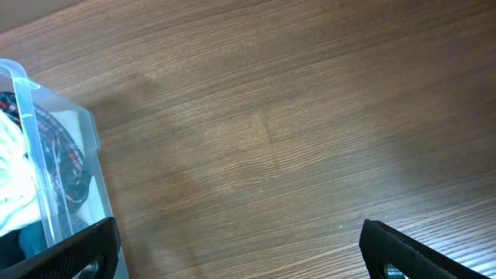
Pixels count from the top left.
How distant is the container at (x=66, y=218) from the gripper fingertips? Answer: I'd put it at 278 millimetres.
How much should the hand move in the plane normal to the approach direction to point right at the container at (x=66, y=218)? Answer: Move 202 millimetres left and 126 millimetres down.
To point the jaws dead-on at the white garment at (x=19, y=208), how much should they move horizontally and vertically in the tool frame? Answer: Shift 241 millimetres left and 105 millimetres down.
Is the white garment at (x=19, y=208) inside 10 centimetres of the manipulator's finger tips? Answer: no
